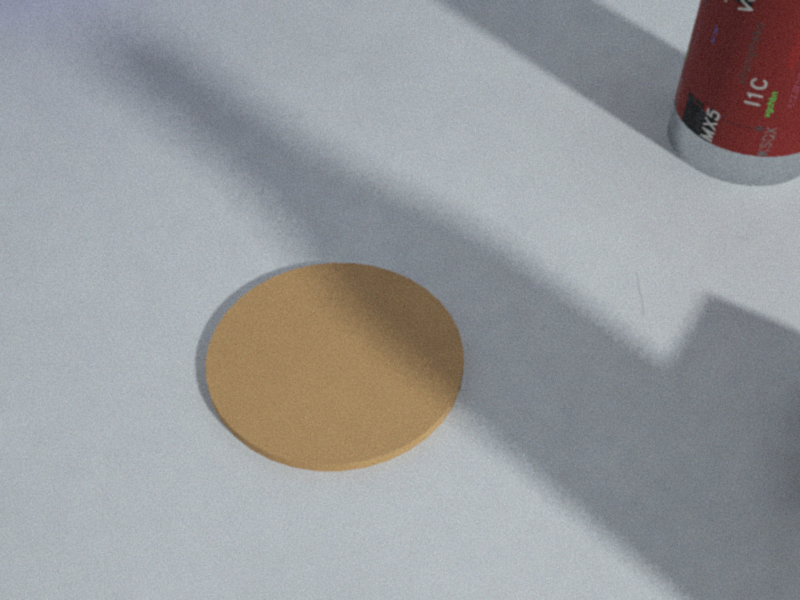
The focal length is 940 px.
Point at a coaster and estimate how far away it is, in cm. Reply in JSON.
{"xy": [335, 366], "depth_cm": 30.8}
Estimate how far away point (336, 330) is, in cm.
31.8
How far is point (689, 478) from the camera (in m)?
0.285
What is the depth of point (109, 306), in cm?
33.1
